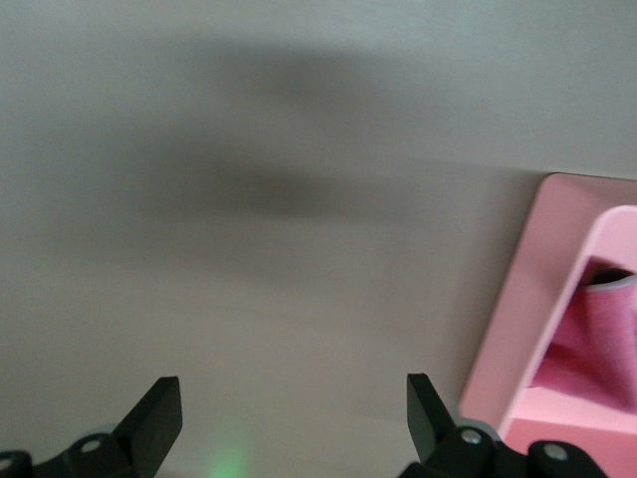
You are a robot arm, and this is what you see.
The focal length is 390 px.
**Question:** I want to know how far the crimson-pink cloth @ x=599, y=345 is from the camera. Measure in centimetres.
**Answer:** The crimson-pink cloth @ x=599, y=345 lies at roughly 32.2 cm from the camera.

**Question:** I want to know how far the point at x=253, y=357 is from the camera. Measure in centimetres.
**Answer:** The point at x=253, y=357 lies at roughly 45.5 cm from the camera.

**Question:** I want to know how far the point at x=117, y=40 is from the camera. Measure in centimetres.
**Answer:** The point at x=117, y=40 lies at roughly 31.2 cm from the camera.

